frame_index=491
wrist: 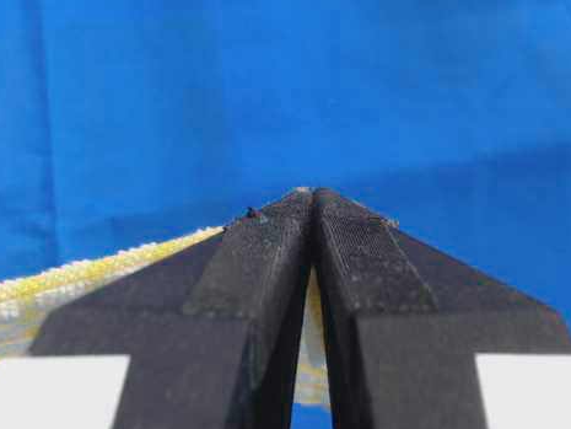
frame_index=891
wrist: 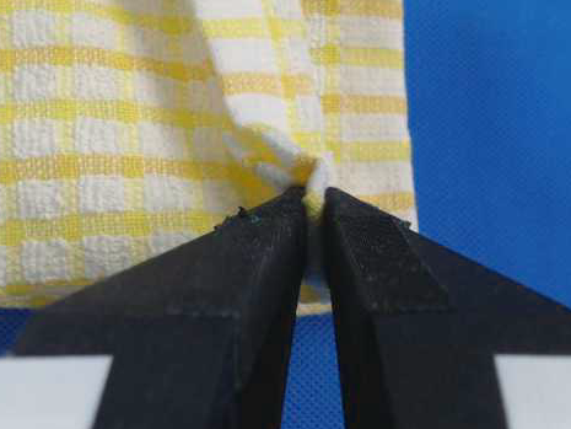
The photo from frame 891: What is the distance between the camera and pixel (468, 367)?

3.5 inches

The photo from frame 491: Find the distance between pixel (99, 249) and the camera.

13.4 inches

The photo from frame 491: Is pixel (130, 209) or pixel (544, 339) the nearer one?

pixel (544, 339)

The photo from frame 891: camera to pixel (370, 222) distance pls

5.3 inches

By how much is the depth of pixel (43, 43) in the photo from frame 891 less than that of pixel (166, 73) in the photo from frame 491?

7.8 inches

